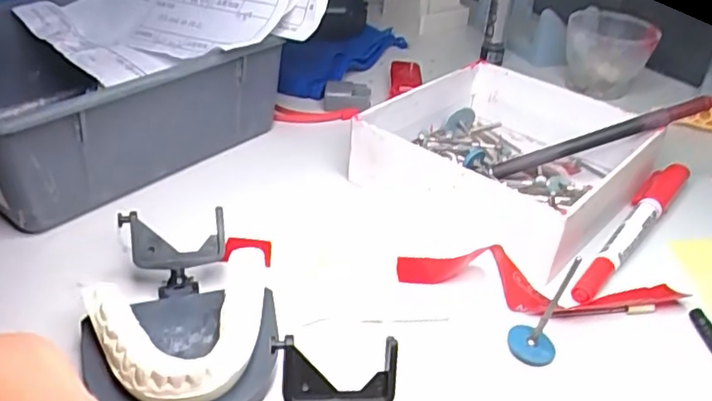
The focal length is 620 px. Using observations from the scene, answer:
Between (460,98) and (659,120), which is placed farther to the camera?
(460,98)

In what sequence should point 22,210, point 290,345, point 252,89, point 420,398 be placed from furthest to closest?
point 252,89 → point 22,210 → point 420,398 → point 290,345

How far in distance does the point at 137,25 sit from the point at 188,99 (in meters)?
0.09

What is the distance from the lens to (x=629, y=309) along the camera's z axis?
0.27m

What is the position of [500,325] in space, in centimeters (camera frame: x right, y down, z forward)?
(6.1, 5.3, 26.3)

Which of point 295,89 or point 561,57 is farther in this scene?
point 561,57

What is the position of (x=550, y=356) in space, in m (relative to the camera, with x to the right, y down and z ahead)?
(0.077, 0.062, 0.246)

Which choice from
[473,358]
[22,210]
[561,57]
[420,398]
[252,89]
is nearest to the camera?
[420,398]

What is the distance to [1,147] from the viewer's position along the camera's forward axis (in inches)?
10.00

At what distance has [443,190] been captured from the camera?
302 mm

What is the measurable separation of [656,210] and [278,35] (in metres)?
0.22

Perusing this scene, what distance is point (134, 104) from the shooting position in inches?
11.52

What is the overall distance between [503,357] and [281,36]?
0.680 ft

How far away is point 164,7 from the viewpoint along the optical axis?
373 mm

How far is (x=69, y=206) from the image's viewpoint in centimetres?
29.5

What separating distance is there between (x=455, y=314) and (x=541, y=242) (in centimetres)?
5.0

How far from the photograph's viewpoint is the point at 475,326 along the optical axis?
0.26m

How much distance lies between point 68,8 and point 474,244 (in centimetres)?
29.5

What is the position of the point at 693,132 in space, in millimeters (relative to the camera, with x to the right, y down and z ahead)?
(229, -46, 422)

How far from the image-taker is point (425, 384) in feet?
0.77

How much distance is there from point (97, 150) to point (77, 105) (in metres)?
0.03

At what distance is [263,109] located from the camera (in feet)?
1.24

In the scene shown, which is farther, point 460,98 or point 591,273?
point 460,98
